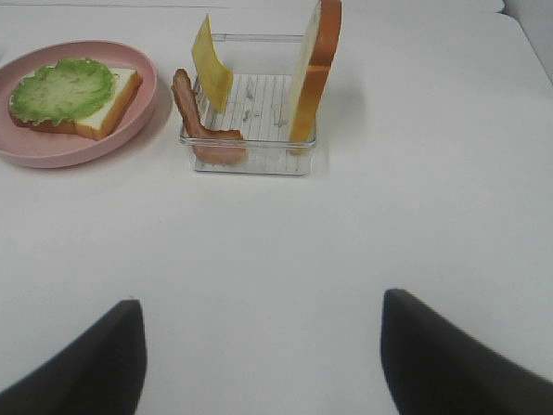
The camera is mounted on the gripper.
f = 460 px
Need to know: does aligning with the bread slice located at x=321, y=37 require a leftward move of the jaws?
no
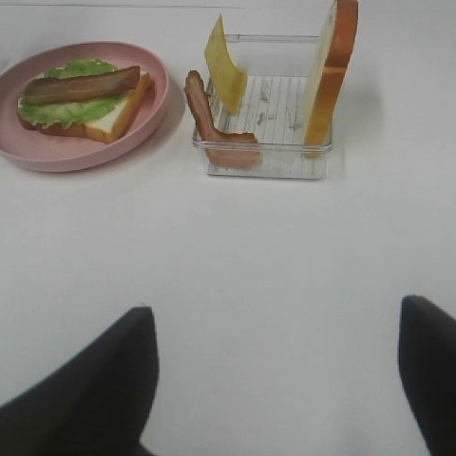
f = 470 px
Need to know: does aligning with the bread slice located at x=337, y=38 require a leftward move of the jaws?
no
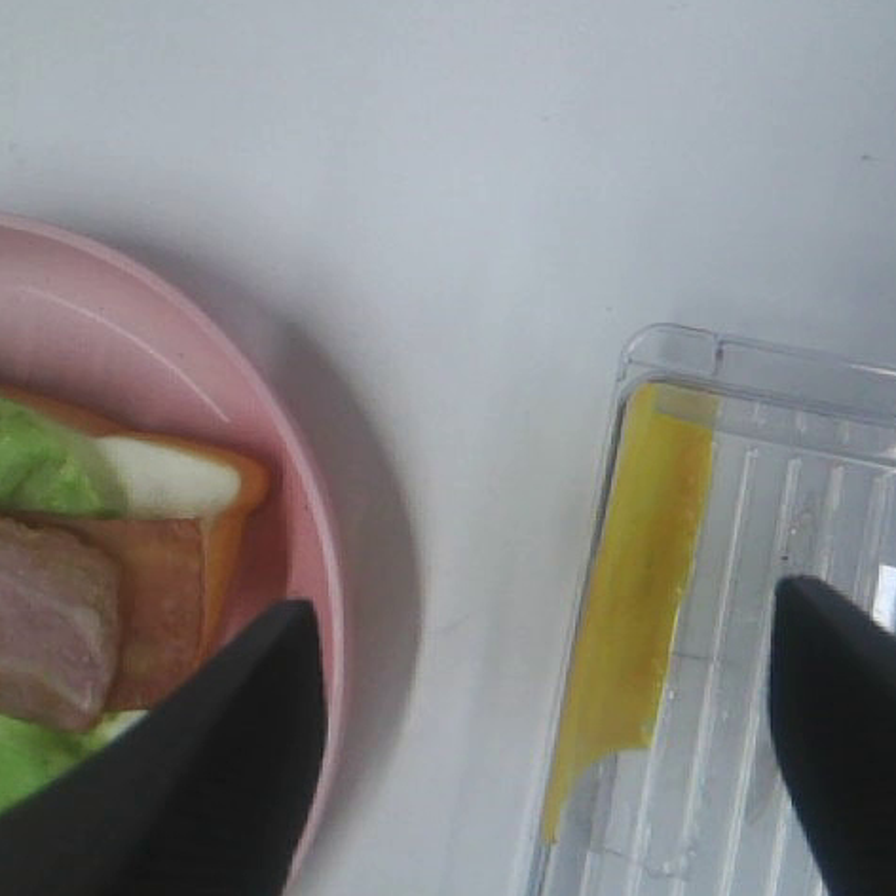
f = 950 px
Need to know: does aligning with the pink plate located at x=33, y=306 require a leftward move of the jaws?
yes
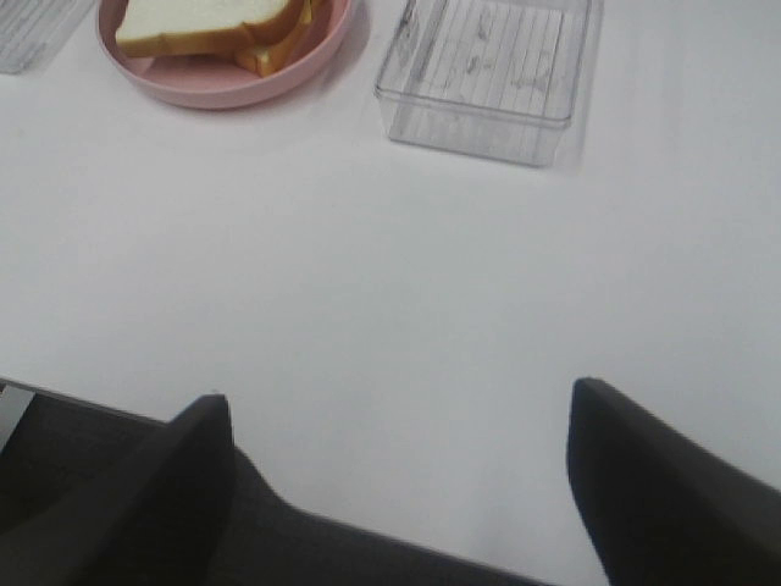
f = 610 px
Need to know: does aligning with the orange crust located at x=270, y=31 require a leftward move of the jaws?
yes
